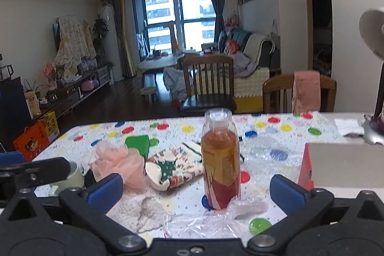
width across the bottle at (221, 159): 6 centimetres
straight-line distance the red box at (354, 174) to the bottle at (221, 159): 28 centimetres
